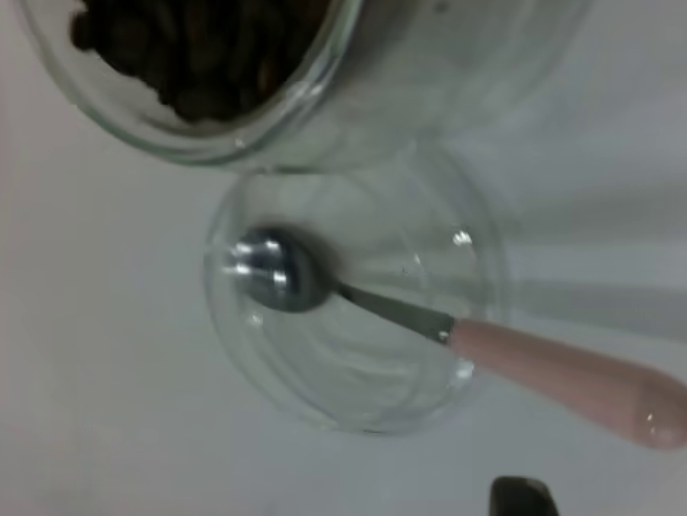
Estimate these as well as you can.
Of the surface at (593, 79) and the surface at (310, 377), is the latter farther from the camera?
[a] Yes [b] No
[a]
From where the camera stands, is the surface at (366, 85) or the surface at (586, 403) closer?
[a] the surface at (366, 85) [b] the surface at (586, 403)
[b]
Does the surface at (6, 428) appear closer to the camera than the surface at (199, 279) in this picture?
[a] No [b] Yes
[a]
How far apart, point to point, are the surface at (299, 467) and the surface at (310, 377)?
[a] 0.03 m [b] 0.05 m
[a]
